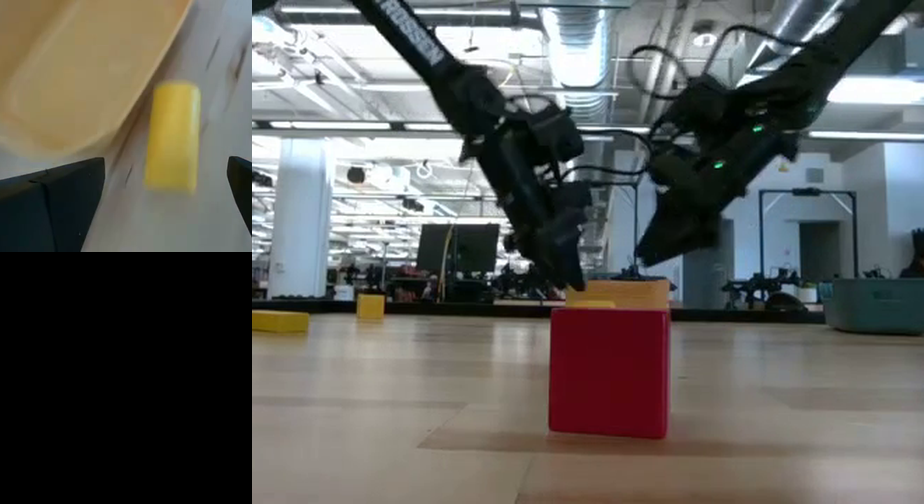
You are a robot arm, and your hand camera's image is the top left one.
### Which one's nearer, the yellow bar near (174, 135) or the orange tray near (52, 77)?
The yellow bar

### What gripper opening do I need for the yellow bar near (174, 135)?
1.1 inches

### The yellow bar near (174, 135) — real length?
2.3 inches

